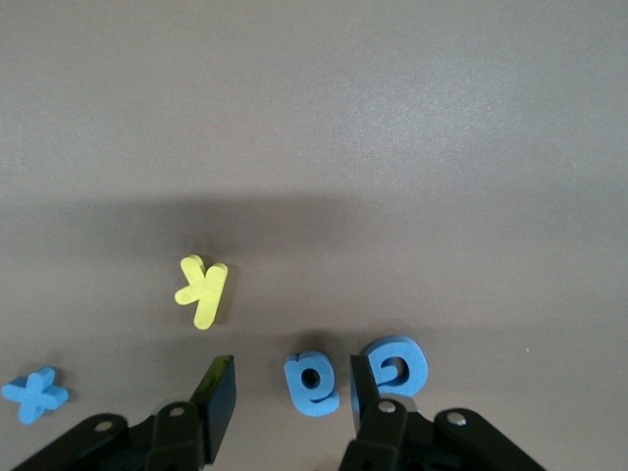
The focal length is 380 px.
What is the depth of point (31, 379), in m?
0.194
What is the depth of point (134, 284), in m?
0.191
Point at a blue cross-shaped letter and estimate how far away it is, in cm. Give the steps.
Location: (35, 392)
Endpoints: (27, 379), (46, 410)
Size in the image = sqrt((46 - 27)**2 + (410 - 379)**2) = 36 px
True size ~ 1.9 cm
Depth = focal length * true size / size in the image = 380 * 1.9 / 36 = 20.1 cm
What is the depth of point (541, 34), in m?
0.167
